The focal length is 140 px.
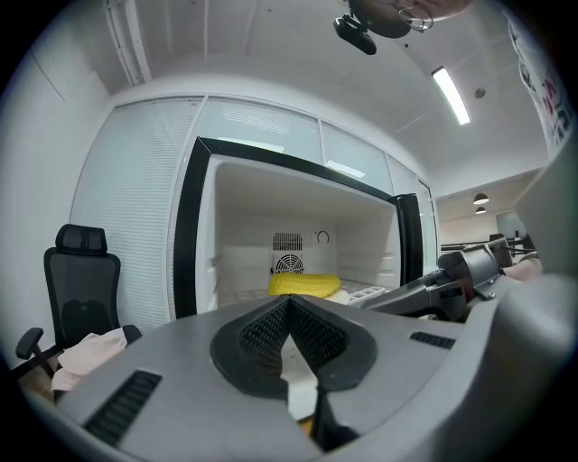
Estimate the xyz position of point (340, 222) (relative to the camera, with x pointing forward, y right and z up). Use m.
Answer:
(0.405, 0.157, 0.023)

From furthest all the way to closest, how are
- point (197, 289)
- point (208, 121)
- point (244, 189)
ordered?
point (208, 121), point (244, 189), point (197, 289)

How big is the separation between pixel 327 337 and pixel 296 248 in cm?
31.0

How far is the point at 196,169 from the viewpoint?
11.2 centimetres

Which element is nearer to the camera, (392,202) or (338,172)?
(338,172)

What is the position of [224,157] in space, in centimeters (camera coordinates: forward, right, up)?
(12.5, -6.8, 7.6)

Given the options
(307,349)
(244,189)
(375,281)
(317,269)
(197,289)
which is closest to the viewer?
(307,349)

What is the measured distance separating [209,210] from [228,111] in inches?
48.50

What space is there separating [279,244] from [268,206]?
0.127 m

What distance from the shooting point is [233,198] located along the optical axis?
21.3 cm

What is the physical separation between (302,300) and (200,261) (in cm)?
9.4

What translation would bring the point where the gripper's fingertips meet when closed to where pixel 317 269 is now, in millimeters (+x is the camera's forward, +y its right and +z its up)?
(283, 77, -66)

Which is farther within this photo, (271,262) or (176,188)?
(176,188)

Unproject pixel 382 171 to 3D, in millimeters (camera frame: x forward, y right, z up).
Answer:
(1387, 1130, 702)

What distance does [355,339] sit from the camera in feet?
0.159

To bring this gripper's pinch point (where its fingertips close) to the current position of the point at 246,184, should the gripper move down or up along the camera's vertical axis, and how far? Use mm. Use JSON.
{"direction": "up", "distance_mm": 113}

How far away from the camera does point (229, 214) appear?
1.005 ft

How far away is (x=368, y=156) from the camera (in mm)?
1326

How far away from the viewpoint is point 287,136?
973mm

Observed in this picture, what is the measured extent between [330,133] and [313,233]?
1276 mm

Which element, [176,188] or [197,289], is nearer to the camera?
[197,289]

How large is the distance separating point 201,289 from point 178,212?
0.073 meters

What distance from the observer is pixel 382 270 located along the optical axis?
0.280m

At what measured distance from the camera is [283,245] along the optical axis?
360 mm

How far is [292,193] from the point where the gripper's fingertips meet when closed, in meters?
0.147

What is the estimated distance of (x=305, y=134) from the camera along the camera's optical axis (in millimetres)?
1039

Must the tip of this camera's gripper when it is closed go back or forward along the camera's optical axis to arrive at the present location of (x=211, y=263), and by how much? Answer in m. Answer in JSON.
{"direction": "forward", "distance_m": 0.034}
